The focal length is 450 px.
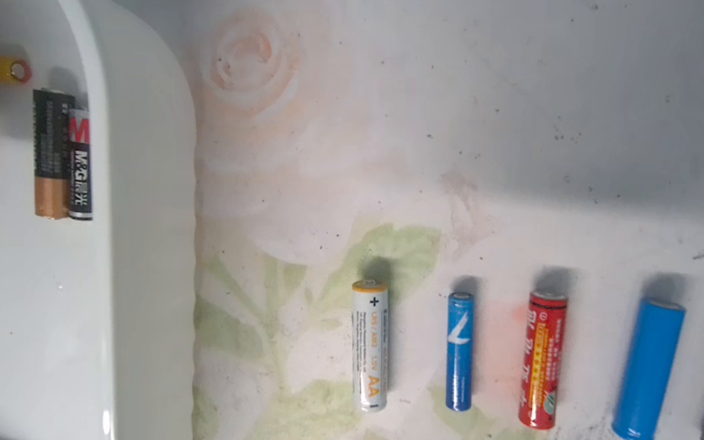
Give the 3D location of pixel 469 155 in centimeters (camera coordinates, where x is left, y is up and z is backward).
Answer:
(-4.4, 2.2, -16.8)

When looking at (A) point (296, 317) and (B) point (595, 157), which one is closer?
(B) point (595, 157)

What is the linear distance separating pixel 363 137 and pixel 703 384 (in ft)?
0.50

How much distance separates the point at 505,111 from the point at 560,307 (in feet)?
0.23

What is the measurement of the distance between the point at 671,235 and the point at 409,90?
0.347 feet

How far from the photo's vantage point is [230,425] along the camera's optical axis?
20.3 centimetres

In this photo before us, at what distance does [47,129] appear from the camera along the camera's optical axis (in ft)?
0.62

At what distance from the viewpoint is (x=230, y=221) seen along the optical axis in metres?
0.19

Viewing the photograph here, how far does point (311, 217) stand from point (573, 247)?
4.00 inches

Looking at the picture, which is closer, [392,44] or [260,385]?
[392,44]

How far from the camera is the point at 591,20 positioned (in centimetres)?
15.5

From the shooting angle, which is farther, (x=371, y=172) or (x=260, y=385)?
(x=260, y=385)

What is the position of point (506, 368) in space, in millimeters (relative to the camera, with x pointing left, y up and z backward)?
(-62, -56, -173)

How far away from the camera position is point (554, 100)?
16.0 cm

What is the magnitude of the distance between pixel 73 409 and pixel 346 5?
0.22 metres

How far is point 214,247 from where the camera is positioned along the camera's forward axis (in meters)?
0.20

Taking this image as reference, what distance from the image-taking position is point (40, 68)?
20.2cm

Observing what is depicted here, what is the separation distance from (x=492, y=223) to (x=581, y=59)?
0.199 ft

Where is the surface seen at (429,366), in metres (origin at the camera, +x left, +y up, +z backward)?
(-0.032, -0.057, -0.180)

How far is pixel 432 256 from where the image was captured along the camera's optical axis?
0.17 metres

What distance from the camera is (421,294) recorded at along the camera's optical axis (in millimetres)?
177
